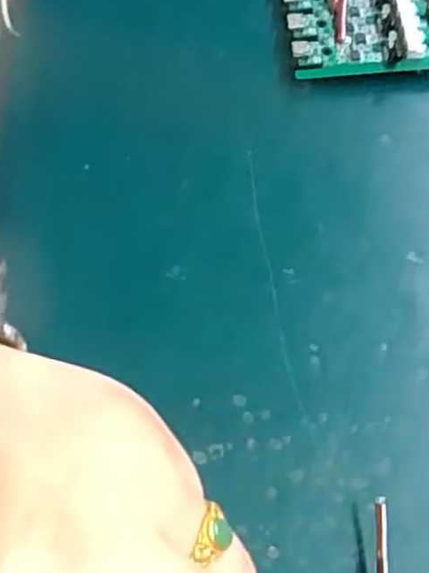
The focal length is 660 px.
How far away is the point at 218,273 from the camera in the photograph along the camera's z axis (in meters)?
0.256

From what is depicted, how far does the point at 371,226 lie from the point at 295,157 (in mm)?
45

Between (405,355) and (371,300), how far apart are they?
24mm

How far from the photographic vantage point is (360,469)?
21.9cm

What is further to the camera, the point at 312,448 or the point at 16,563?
the point at 312,448

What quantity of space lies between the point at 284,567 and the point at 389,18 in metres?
0.228

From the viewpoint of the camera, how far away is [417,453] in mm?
220

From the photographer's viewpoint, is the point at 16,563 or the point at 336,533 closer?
the point at 16,563

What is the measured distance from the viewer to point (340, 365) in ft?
0.773

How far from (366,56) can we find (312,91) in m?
0.027

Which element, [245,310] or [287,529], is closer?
[287,529]

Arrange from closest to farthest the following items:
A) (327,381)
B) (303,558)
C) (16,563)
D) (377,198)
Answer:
(16,563)
(303,558)
(327,381)
(377,198)

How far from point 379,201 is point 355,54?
7.2cm

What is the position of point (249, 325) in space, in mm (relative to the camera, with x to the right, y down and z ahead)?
(13, 15, 245)

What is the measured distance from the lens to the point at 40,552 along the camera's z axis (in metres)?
0.131

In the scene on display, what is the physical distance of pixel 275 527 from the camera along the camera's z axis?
0.701ft

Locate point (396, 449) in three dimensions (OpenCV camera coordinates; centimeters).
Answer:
(6.2, 5.6, 22.1)

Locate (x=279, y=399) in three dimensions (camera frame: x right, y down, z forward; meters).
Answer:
(0.023, 0.040, 0.232)

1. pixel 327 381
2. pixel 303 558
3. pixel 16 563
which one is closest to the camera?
pixel 16 563

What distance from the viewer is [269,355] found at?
9.39 inches

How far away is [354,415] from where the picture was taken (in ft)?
0.747

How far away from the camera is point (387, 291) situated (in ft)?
0.809
